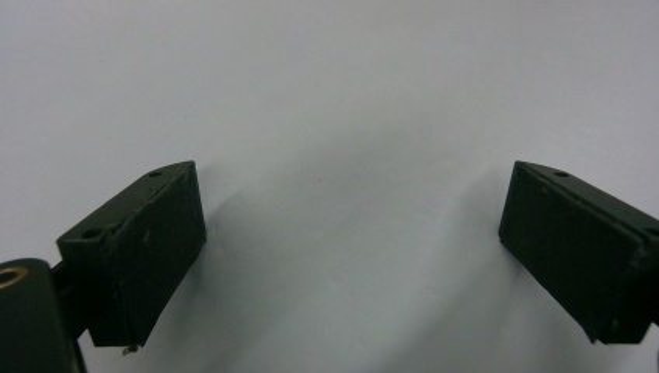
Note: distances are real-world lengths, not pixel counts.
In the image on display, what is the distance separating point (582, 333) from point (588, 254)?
0.131ft

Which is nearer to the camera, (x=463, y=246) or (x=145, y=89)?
(x=463, y=246)

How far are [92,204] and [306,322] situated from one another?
0.075 meters

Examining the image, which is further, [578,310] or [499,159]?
[499,159]

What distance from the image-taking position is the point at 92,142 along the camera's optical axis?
11.2cm

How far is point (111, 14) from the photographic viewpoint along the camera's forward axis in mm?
134

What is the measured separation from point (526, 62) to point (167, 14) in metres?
0.141

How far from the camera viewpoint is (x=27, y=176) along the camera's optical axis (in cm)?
10.7

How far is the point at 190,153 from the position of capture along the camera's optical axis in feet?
0.362

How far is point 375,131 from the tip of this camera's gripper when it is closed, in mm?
22

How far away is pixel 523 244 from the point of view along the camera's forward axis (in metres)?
0.083

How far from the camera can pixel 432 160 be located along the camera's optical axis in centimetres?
11.0

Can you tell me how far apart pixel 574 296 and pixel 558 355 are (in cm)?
3.0

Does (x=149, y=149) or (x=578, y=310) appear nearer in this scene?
(x=578, y=310)

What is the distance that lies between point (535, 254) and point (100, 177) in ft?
0.413

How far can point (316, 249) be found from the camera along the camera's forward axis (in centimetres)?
9.8

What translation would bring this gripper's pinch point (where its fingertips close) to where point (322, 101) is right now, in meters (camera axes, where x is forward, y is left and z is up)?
(0.007, 0.012, 0.032)

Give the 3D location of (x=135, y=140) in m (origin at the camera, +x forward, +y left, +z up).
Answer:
(0.112, 0.065, 0.015)

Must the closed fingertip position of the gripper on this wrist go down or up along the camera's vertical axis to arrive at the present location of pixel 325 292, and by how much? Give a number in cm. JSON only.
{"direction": "down", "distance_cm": 2.8}

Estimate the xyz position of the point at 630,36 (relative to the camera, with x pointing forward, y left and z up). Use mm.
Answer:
(132, -118, 59)

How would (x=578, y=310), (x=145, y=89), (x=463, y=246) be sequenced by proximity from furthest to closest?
(x=145, y=89), (x=463, y=246), (x=578, y=310)

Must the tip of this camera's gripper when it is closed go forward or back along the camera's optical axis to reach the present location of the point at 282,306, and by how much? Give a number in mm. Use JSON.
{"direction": "back", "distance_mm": 19}

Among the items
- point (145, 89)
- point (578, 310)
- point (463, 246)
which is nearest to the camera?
point (578, 310)

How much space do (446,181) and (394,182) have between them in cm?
1.7

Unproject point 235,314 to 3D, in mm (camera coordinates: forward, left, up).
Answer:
(91, 26, -35)

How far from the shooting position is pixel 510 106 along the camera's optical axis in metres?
0.119

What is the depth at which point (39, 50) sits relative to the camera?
0.127m
